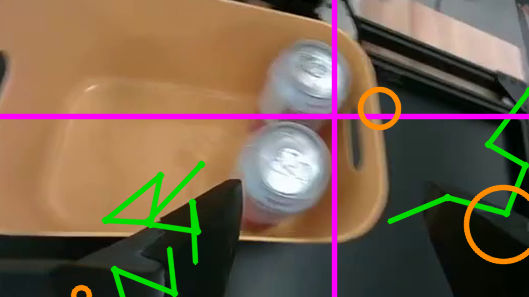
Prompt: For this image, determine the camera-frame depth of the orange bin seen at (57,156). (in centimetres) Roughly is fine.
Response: 29 centimetres from the camera.

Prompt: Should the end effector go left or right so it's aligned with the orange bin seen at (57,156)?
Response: Hmm, left.

